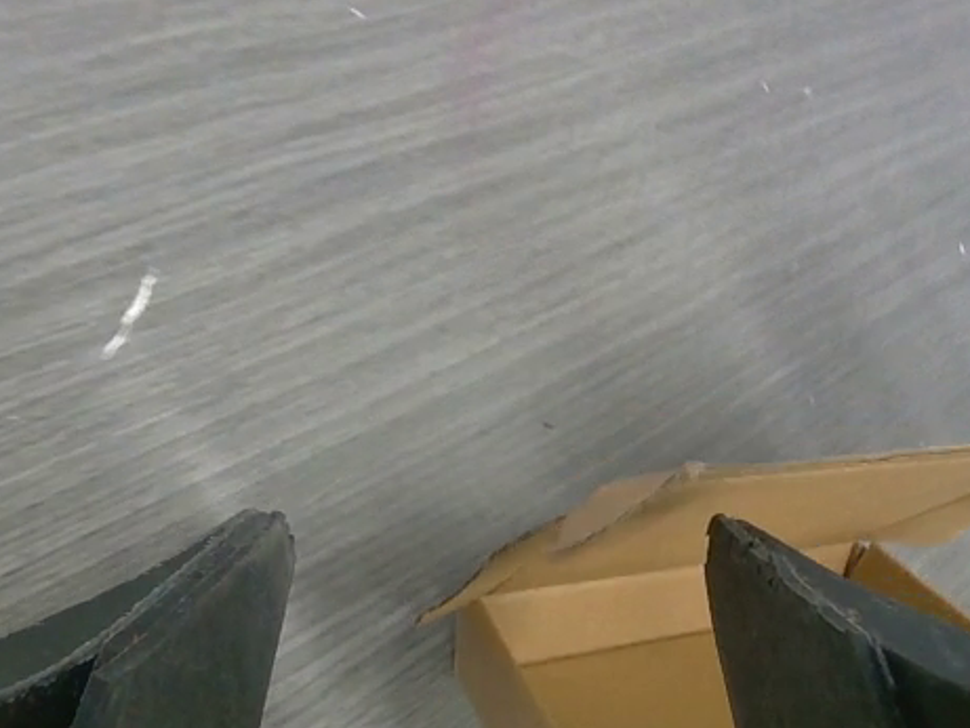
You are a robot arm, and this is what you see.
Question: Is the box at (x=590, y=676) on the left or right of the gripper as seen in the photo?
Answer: right

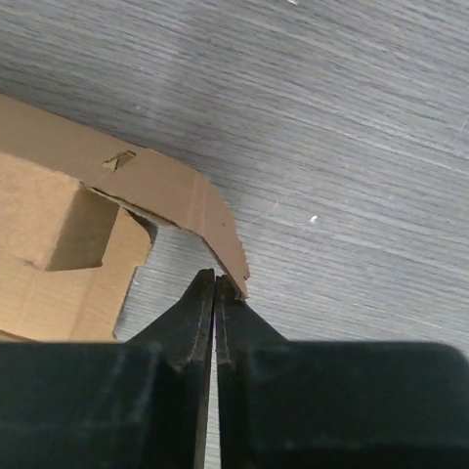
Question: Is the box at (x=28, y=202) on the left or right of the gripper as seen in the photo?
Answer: left

